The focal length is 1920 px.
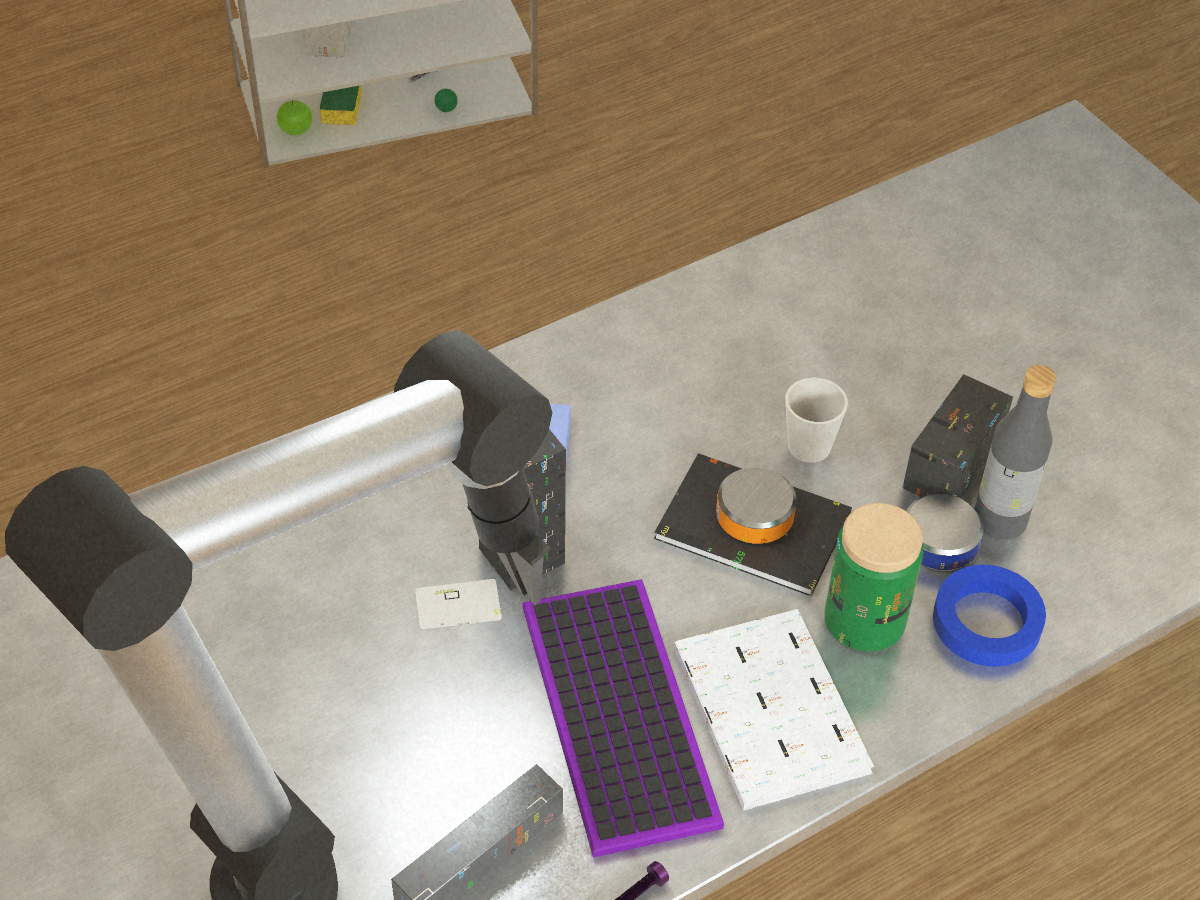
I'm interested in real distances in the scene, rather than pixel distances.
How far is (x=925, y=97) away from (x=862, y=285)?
53.91 inches

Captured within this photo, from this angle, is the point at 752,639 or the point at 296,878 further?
the point at 752,639

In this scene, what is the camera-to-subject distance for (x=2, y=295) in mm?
3225

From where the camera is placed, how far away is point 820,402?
2161mm

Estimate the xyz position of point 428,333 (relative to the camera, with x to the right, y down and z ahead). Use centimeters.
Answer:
(-28.4, -19.3, 318.6)

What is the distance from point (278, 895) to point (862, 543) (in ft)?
2.141

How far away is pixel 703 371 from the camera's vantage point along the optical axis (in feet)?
7.390

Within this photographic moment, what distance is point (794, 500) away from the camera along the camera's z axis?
2070mm

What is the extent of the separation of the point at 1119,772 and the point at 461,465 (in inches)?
57.88

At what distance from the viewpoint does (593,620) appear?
2.001 metres

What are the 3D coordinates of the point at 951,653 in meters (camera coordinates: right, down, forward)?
(0.365, 0.211, 1.999)

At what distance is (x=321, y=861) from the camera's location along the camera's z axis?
1729 mm

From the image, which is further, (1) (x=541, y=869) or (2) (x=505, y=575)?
(2) (x=505, y=575)

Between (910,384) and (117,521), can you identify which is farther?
(910,384)

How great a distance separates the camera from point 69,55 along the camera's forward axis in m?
3.641

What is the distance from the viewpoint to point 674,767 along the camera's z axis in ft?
6.184

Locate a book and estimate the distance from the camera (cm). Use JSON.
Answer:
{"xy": [765, 561], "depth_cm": 205.8}

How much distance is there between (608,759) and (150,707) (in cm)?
57.3
